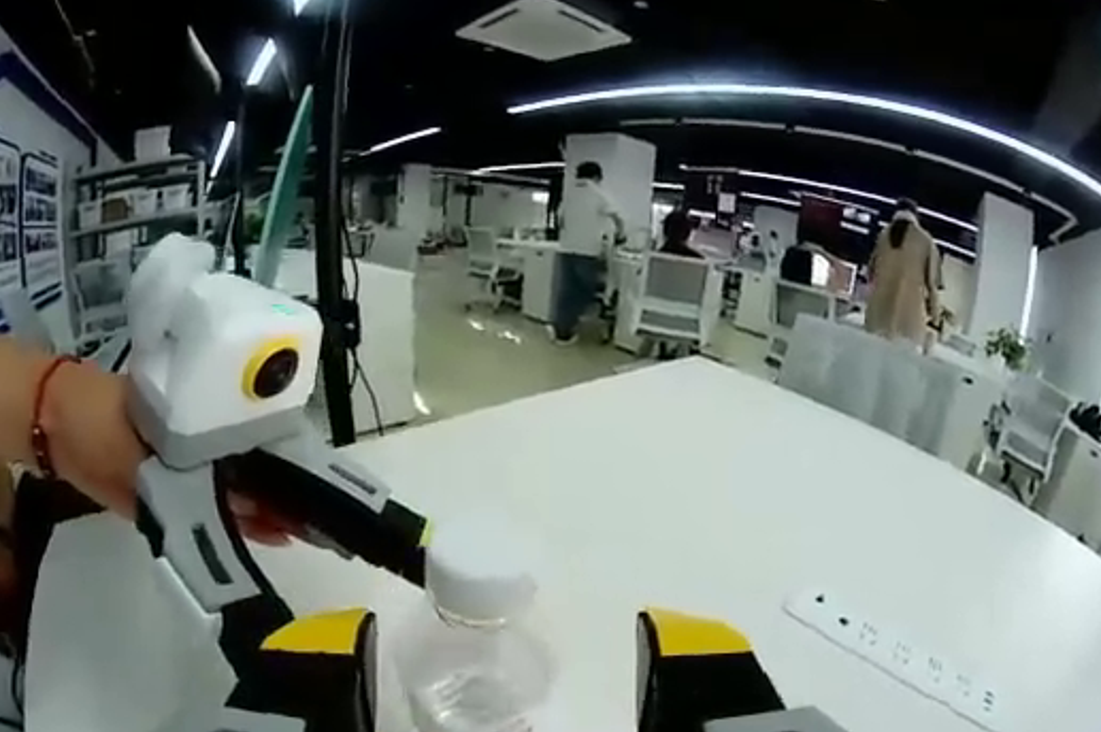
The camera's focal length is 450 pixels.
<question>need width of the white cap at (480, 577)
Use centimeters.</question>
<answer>2.8 cm</answer>
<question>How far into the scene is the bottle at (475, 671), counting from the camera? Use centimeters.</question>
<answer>12.1 cm</answer>
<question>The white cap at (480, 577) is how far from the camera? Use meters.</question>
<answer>0.111 m</answer>
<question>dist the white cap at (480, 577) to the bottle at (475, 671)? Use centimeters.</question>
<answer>3.8 cm</answer>
